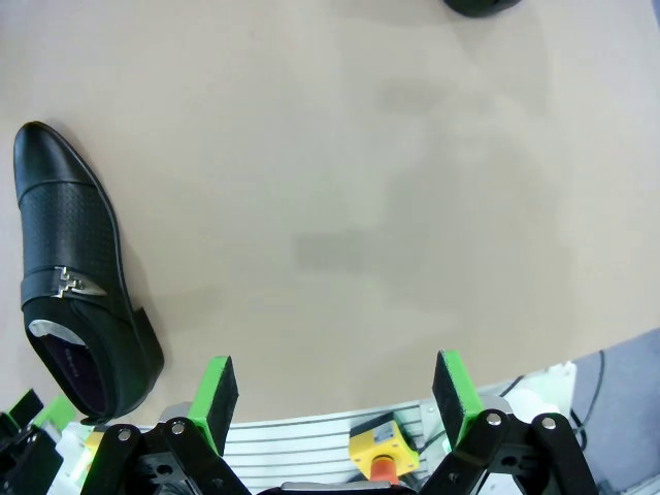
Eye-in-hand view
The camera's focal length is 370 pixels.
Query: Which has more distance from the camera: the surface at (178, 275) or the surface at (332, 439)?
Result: the surface at (332, 439)
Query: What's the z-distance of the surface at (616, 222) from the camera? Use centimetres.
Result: 26.4 centimeters
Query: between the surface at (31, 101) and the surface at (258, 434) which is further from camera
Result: the surface at (258, 434)
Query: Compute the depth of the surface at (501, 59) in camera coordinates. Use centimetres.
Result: 23.4 centimeters
